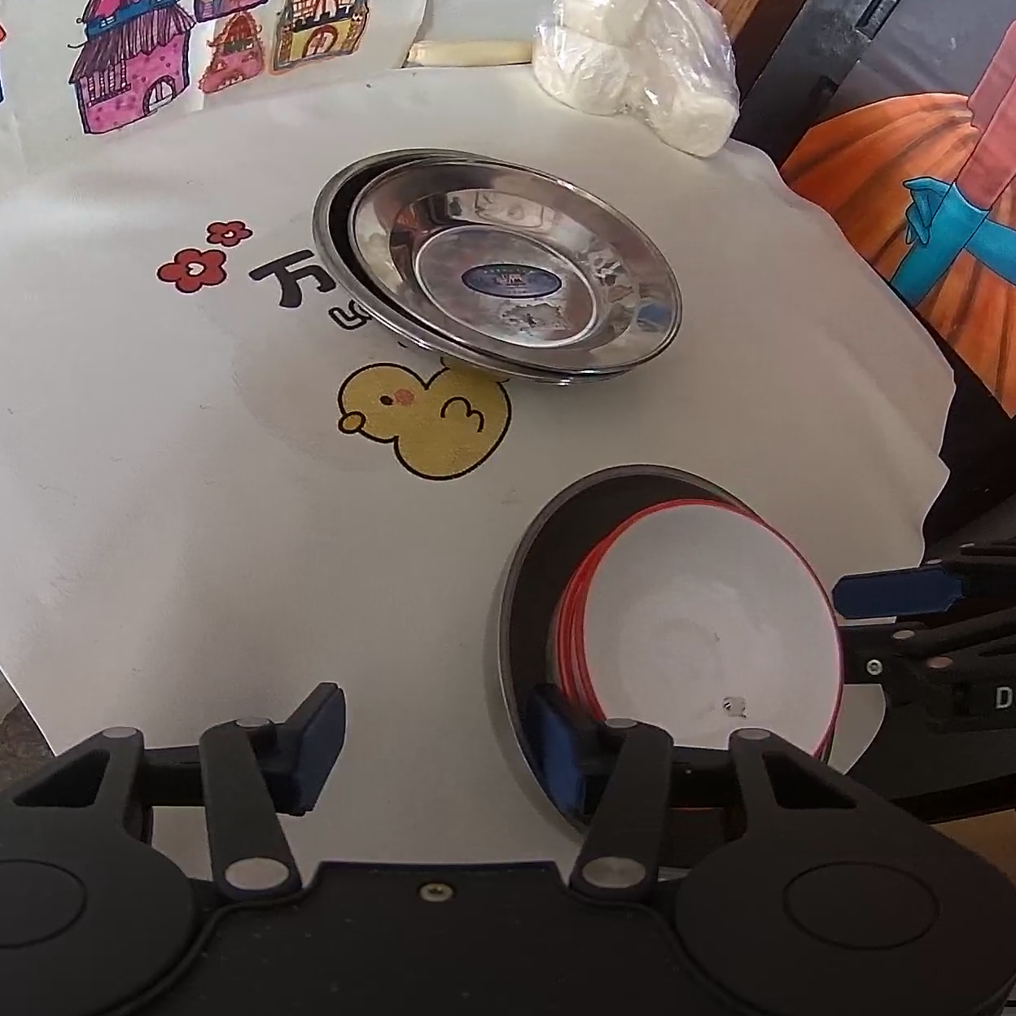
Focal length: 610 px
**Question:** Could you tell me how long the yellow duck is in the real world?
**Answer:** 69mm.

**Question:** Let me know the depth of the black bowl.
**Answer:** 153mm.

